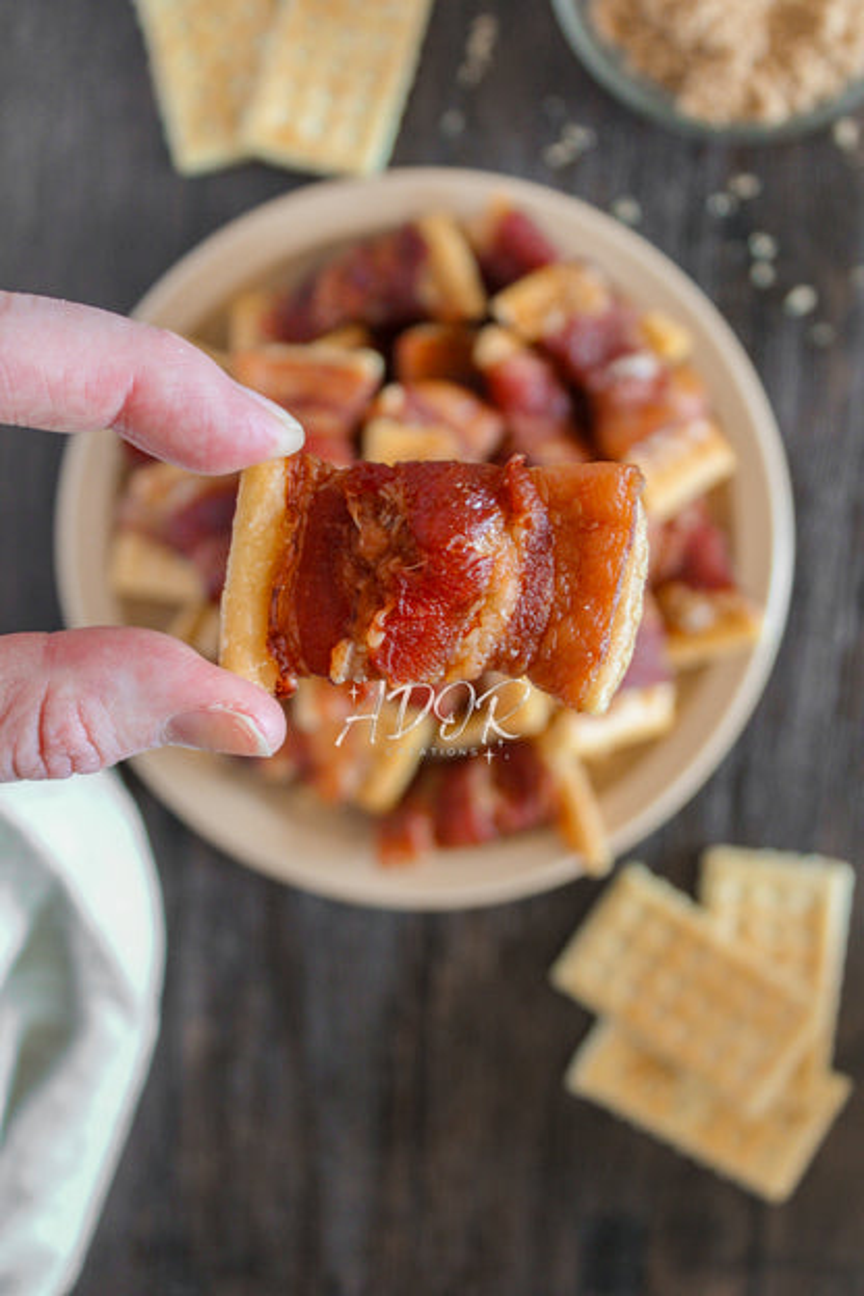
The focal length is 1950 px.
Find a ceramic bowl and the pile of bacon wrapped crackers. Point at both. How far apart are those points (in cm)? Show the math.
Ceramic bowl: at (705, 692), depth ~ 46.5 cm
Pile of bacon wrapped crackers: at (466, 399), depth ~ 45.2 cm
Difference across the image ~ 8.9 cm
Depth difference = 46.5 - 45.2 = 1.3 cm
Distance = sqrt(difference across the image**2 + depth difference**2) = sqrt(8.9**2 + 1.3**2) = 9.0 cm
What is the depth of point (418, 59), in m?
0.491
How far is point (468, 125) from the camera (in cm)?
49.3
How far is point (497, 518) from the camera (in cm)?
30.7
